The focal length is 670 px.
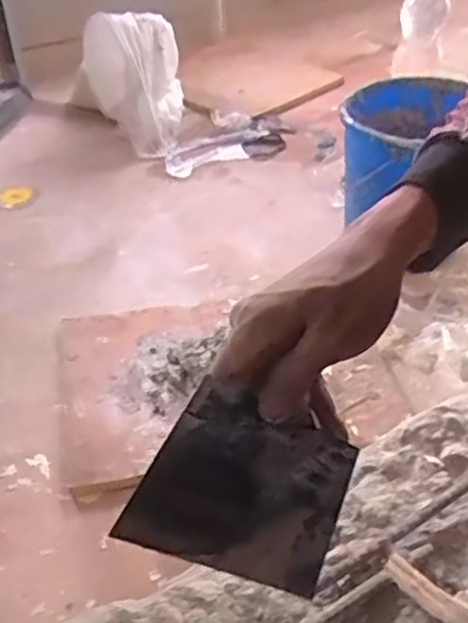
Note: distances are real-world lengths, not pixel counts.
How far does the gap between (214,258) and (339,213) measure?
27.7cm

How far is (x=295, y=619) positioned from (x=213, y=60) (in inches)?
73.49

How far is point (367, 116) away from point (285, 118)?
584mm

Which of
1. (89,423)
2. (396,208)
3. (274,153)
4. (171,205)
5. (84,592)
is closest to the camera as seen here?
(396,208)

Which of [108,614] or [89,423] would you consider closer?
[108,614]

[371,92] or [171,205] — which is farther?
[171,205]

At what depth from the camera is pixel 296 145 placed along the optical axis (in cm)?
164.7

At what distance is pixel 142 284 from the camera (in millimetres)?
1182

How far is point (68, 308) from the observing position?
1.12 meters

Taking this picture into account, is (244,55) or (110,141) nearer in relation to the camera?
(110,141)

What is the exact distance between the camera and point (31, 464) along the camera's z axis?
2.905 ft

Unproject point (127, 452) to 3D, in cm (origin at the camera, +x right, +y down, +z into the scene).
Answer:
(-14.4, 18.9, 86.9)

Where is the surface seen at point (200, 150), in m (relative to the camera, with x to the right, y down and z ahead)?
(-0.083, -0.374, 1.624)

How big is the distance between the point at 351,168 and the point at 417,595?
0.86 m

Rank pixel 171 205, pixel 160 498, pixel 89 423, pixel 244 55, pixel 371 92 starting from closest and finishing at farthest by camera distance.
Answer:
1. pixel 160 498
2. pixel 89 423
3. pixel 371 92
4. pixel 171 205
5. pixel 244 55

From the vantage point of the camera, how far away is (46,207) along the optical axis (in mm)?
1413

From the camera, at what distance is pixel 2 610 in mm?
723

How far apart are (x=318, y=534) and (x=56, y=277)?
0.92 metres

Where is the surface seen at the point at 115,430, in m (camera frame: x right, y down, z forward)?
(-0.165, 0.166, 0.904)

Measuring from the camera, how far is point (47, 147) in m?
1.69

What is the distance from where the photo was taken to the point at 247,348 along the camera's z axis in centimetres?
35.6

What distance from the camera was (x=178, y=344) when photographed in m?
1.02

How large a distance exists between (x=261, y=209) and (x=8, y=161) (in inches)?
26.26
